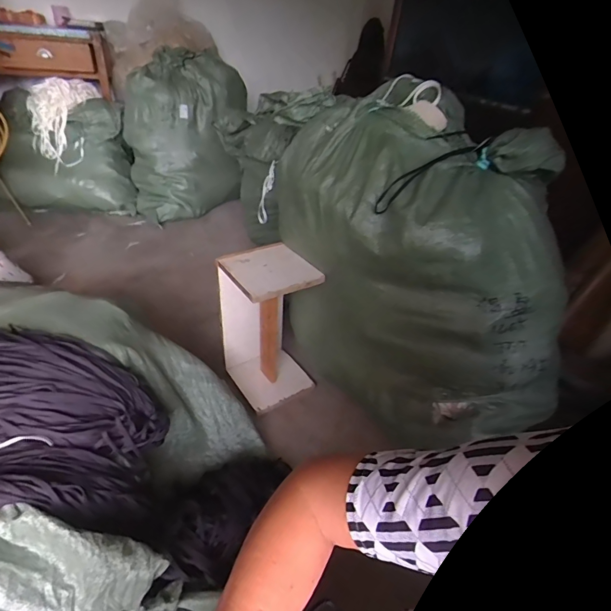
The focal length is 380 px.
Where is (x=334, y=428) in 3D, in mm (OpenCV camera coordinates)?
(83, 358, 1109)

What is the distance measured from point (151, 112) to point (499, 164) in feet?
6.584

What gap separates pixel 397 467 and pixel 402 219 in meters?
0.562

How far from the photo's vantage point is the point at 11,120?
2.170 meters

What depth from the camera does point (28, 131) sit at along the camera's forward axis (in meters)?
2.144

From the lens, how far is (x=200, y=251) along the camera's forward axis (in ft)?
6.426

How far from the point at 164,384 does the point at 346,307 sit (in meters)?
0.479

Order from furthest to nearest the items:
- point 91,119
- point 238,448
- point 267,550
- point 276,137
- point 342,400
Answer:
point 91,119, point 276,137, point 342,400, point 238,448, point 267,550

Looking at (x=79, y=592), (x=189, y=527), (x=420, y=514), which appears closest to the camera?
(x=420, y=514)

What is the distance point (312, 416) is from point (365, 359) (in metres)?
0.325

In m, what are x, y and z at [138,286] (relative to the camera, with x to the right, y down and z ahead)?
(-0.757, -0.086, 1.730)

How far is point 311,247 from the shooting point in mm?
987

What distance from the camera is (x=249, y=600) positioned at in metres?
0.285

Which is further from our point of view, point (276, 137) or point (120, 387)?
point (276, 137)

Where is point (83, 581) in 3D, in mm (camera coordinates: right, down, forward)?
(-327, 408, 562)

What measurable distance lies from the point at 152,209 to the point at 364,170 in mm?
1887

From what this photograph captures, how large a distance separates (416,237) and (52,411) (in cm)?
71.4

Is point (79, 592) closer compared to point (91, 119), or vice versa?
point (79, 592)

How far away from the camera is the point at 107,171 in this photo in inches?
87.50

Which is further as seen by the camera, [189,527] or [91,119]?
[91,119]

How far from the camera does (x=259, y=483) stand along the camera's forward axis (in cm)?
84.1

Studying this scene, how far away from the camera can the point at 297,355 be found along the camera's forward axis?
4.292 feet

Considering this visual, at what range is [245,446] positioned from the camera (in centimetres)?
98.9
